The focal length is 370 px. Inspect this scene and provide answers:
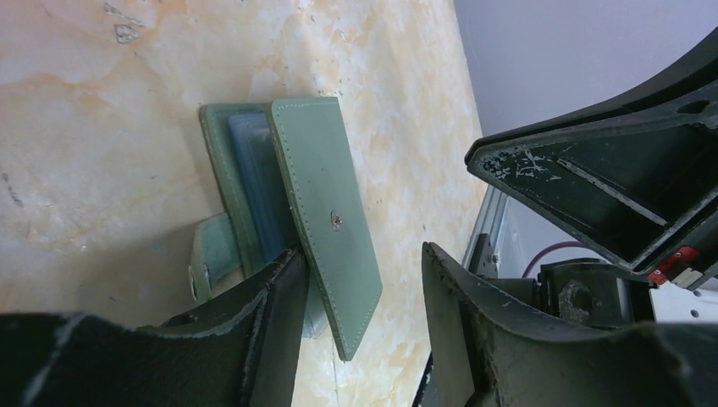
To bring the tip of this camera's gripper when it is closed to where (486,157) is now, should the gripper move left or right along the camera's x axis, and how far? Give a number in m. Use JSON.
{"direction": "right", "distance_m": 0.053}

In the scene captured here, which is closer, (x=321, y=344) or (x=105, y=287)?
(x=105, y=287)

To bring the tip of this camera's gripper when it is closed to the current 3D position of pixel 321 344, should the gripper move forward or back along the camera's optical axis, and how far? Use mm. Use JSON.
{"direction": "forward", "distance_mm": 34}

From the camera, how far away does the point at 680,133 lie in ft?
0.449

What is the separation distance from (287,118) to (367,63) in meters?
0.144

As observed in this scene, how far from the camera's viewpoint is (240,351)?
0.066m

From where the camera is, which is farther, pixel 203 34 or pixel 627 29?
pixel 627 29

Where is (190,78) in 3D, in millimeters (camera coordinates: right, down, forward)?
(-64, -46, 134)

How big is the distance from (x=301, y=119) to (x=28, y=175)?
8.2cm

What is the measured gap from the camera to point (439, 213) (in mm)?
349

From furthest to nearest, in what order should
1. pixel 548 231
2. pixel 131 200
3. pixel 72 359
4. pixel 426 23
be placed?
pixel 548 231 > pixel 426 23 > pixel 131 200 > pixel 72 359

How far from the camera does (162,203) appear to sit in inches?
4.74

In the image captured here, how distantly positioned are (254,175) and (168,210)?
36mm

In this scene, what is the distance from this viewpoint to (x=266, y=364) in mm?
83

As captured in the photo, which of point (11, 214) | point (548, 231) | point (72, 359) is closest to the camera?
point (72, 359)

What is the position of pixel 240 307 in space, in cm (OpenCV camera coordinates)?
(-2.8, 2.3, 8.1)

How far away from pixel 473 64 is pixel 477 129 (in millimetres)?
112

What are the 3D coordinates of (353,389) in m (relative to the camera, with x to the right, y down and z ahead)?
(-0.006, 0.104, 0.203)

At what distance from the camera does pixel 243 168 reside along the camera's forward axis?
0.480 ft

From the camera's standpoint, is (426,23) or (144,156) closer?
(144,156)

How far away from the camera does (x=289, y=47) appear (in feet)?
0.604

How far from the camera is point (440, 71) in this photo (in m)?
0.396

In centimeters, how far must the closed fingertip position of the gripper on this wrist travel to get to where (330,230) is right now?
1.6

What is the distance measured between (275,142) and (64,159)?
5.9cm

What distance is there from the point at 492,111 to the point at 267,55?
19.17 inches

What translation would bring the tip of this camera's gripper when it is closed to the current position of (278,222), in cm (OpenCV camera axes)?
(-3.7, -1.1, 0.8)

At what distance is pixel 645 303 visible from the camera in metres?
0.305
